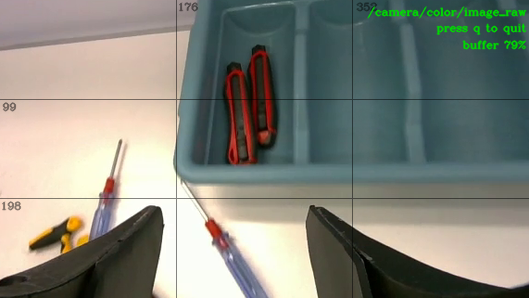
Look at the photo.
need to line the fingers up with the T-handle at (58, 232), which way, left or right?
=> Left
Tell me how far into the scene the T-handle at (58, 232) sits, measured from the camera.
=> 49.4 cm
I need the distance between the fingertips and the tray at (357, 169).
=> 23.2 cm
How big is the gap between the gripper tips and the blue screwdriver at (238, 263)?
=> 28.6 cm
